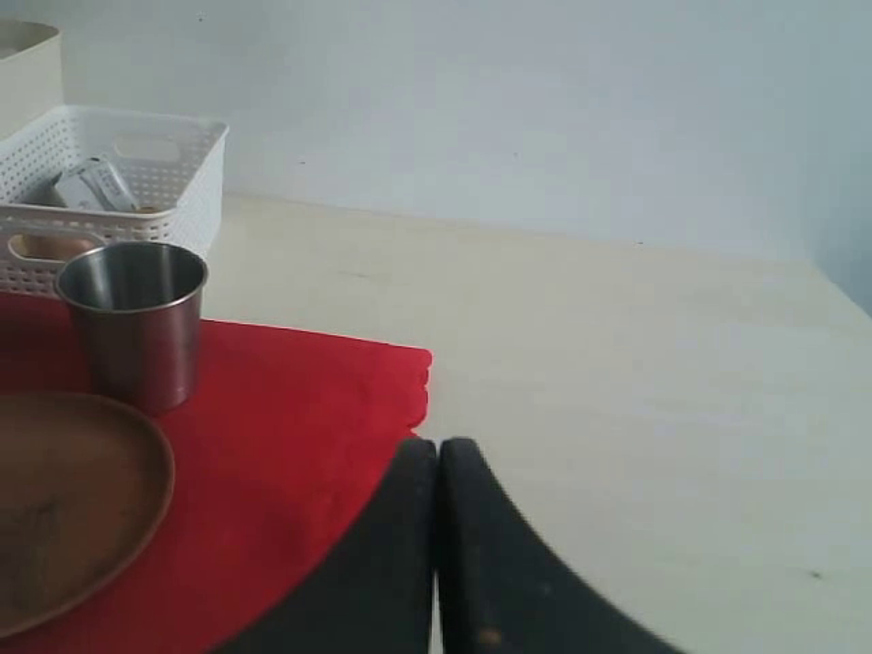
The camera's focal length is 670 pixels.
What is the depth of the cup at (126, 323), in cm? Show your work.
True size ≈ 9.3 cm
Edge pixels: (118, 399), (135, 241)
Size in pixels = √((135 − 118)² + (399 − 241)²) = 159 px
Depth = focal length × true size / size in pixels = 670 × 9.3 / 159 = 39.2 cm
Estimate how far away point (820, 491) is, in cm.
41.6
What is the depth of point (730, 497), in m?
0.402
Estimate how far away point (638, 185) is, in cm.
66.8
